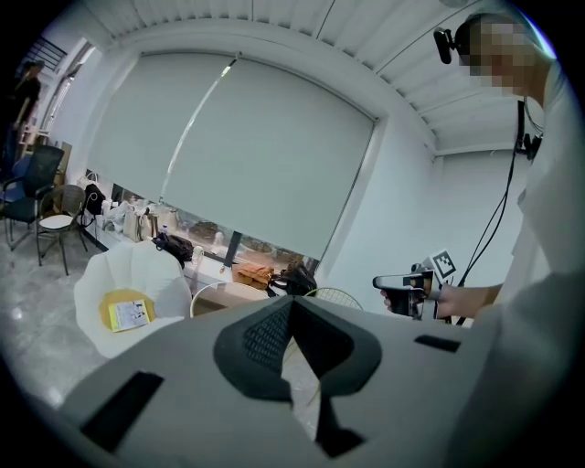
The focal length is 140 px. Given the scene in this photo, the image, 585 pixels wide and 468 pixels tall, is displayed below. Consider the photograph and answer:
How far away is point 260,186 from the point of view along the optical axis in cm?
117.8

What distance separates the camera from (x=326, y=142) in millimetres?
1211

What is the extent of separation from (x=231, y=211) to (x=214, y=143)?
0.646 m

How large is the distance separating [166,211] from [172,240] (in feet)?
2.072

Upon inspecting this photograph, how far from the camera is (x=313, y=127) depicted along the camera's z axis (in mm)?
1158

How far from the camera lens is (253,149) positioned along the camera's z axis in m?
1.103

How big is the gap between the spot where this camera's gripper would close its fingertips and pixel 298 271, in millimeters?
1163

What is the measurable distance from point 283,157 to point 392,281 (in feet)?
4.069

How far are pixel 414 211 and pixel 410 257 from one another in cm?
54.2

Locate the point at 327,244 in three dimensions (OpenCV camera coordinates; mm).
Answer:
(377, 136, 1418)

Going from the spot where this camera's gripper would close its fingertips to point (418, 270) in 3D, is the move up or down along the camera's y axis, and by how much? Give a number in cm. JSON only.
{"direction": "down", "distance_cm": 4.1}

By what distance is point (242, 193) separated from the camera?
116.1cm

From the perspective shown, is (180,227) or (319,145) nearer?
(319,145)

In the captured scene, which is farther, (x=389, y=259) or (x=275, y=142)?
(x=389, y=259)

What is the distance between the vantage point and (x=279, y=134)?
1.117m

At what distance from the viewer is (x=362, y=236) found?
1.219m

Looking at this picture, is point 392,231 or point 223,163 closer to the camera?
point 223,163

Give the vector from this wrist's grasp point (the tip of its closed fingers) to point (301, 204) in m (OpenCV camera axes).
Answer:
(0.080, -0.311, 1.170)

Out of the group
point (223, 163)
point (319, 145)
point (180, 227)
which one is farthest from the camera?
point (180, 227)

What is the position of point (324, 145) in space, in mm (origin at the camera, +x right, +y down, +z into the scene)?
(327, -847, 1215)

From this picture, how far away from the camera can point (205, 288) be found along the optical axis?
812 mm

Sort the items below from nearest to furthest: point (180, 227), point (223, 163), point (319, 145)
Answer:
1. point (223, 163)
2. point (319, 145)
3. point (180, 227)

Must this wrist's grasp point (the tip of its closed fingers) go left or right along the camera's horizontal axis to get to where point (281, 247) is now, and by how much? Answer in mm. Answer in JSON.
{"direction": "left", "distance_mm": 102}

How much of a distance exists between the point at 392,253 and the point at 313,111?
5.559 ft

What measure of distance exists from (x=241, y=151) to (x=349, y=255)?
4.492 ft

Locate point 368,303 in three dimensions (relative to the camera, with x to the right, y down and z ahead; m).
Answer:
(0.864, 0.803, 1.332)

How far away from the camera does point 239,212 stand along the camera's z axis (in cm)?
118.7
